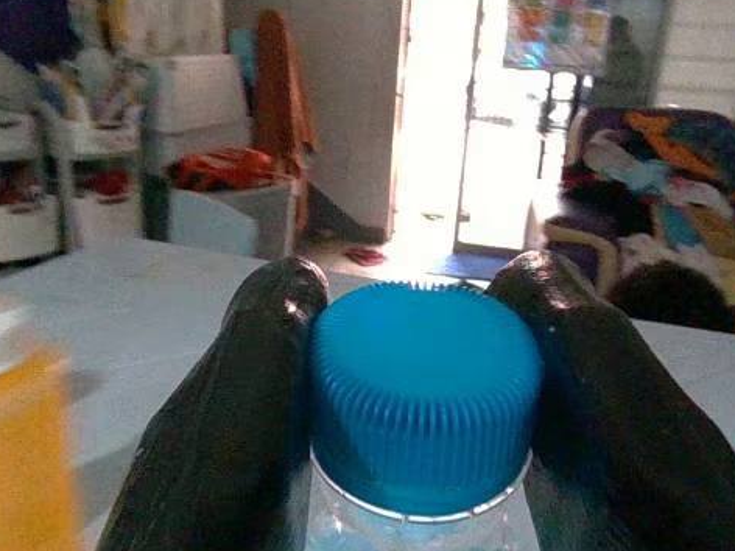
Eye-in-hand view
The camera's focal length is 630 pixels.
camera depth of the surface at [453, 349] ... 74 millimetres
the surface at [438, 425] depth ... 67 millimetres
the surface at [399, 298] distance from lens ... 80 millimetres
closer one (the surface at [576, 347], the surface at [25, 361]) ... the surface at [576, 347]
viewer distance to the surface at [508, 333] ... 77 millimetres
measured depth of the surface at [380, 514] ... 77 millimetres
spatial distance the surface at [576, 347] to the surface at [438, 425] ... 20 millimetres
